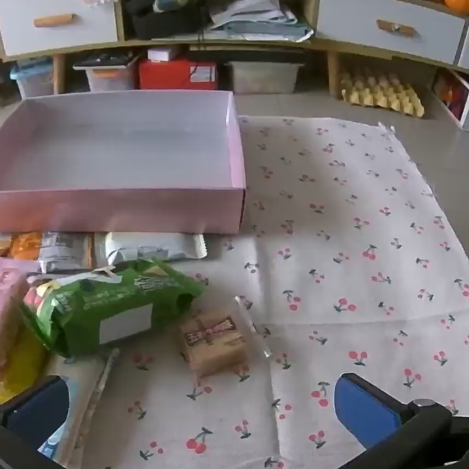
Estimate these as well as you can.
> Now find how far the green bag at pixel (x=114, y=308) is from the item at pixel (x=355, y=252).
~8.3 in
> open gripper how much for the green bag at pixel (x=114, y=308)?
~1.8 in
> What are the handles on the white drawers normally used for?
Pulling the drawers open
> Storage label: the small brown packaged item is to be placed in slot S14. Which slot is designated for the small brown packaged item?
Slot S14
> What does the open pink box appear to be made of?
The open pink box appears to be made of cardboard.
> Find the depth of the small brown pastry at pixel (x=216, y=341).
~10.3 in
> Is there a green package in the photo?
Yes, there is.
